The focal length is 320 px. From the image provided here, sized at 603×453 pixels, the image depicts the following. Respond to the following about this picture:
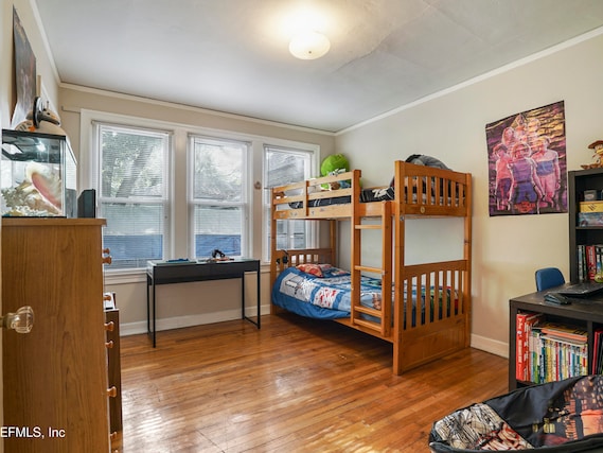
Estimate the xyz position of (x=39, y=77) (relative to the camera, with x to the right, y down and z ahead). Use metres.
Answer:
(-1.73, -0.98, 2.03)

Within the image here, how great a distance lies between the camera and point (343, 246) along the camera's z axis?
445 centimetres

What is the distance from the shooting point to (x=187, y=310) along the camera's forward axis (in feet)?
11.5

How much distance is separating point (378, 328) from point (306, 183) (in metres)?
1.64

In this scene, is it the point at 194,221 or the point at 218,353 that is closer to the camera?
the point at 218,353

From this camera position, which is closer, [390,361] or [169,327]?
[390,361]

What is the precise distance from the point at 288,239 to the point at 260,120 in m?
1.59

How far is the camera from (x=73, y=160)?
1480mm

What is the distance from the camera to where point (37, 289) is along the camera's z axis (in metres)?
0.93

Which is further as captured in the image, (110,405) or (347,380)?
(347,380)

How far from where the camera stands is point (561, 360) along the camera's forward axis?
5.63ft

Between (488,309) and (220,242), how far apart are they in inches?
112

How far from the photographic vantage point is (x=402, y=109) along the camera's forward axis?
3.64m

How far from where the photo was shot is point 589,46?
2340mm

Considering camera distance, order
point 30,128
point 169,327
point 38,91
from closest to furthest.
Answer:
point 30,128
point 38,91
point 169,327

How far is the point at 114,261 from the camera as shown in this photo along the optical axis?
323 centimetres

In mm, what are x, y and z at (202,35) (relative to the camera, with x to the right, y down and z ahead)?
(-698, -1347, 2220)

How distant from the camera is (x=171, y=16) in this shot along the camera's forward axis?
6.61 ft

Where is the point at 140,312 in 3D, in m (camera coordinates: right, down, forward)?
(-1.71, 0.91, 3.30)

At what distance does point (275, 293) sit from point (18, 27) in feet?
10.5

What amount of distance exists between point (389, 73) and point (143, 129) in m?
2.54

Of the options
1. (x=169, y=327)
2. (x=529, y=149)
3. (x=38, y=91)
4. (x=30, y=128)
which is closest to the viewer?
(x=30, y=128)

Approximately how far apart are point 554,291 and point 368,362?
4.57 feet
